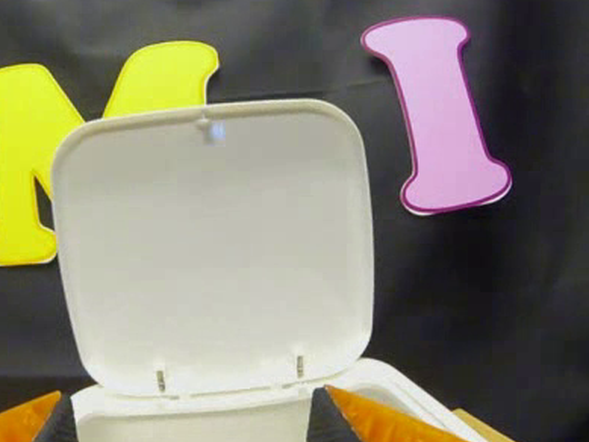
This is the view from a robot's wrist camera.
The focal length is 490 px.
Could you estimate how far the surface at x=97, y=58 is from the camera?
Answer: 54.9 centimeters
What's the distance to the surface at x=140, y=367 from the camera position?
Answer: 26.1 centimeters
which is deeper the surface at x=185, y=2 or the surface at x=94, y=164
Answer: The surface at x=185, y=2
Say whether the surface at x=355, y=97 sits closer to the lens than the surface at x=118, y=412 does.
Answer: Nope
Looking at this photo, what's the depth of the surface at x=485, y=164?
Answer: 63.2 centimeters
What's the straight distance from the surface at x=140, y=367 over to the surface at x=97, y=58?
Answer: 47.1 centimeters
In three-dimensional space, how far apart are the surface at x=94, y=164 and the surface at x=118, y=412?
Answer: 16.6 centimeters
